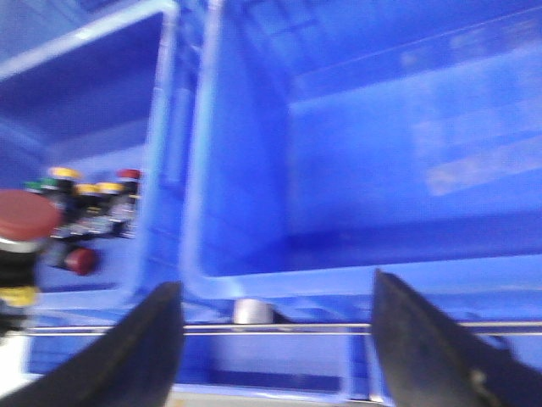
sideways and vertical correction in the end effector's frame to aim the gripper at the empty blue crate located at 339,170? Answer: Right by 2.9 in, then down by 2.7 in
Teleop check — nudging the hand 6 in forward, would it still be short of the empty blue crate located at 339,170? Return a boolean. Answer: True
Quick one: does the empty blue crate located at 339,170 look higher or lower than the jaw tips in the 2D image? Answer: Higher
